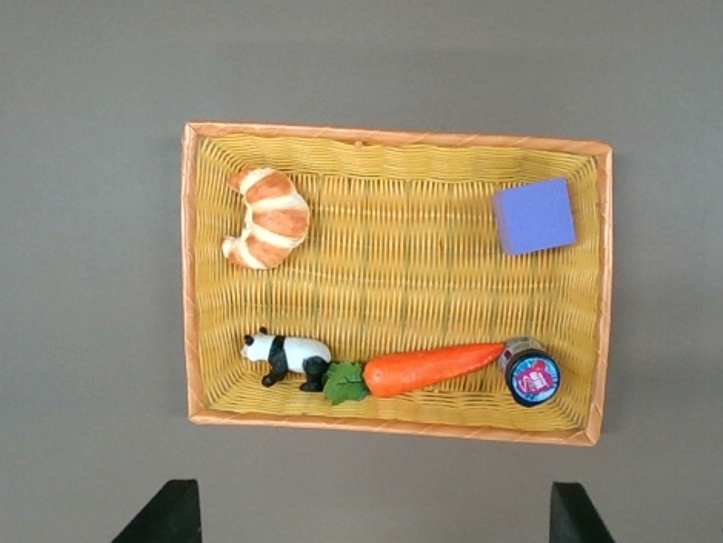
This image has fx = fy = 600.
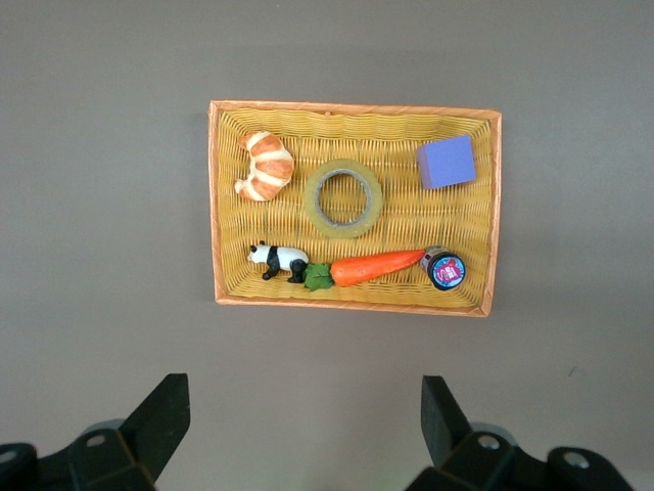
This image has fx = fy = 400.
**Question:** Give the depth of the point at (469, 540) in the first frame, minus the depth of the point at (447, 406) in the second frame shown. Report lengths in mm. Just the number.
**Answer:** 499

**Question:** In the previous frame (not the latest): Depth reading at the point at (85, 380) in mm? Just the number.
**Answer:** 660

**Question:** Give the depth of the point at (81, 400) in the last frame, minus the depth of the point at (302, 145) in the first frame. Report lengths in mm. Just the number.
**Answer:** 96

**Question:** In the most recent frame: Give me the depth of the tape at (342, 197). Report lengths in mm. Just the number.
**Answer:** 610

